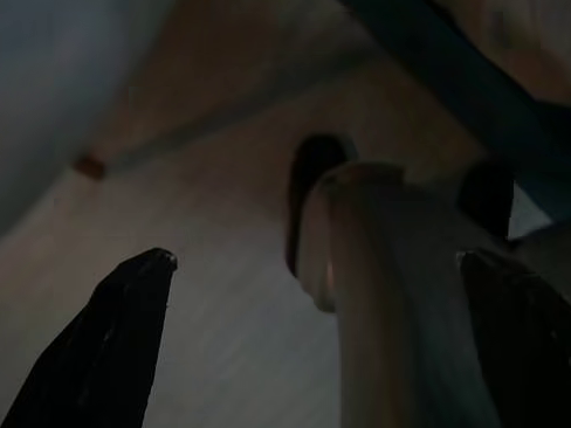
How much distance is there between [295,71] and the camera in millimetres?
584

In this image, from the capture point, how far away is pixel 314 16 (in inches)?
22.41

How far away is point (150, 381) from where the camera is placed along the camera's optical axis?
0.093 metres

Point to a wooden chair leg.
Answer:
(372, 323)

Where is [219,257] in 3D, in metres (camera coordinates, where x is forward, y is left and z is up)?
(0.625, 0.087, -0.058)

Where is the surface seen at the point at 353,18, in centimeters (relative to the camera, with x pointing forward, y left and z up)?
(54.7, -7.9, 22.6)

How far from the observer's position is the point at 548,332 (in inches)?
3.07

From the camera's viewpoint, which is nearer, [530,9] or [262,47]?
[530,9]

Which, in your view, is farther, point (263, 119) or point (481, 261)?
point (263, 119)

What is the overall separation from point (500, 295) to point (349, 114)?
0.525 metres

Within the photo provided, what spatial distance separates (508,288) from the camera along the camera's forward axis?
3.57 inches

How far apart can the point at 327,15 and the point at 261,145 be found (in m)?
0.173

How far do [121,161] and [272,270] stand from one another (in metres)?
0.238

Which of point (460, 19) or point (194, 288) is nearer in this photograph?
point (460, 19)

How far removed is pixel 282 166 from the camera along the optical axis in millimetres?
604

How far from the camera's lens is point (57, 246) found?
2.028 ft

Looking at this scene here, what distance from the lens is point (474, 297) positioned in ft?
0.335

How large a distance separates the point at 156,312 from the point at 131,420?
0.022 metres
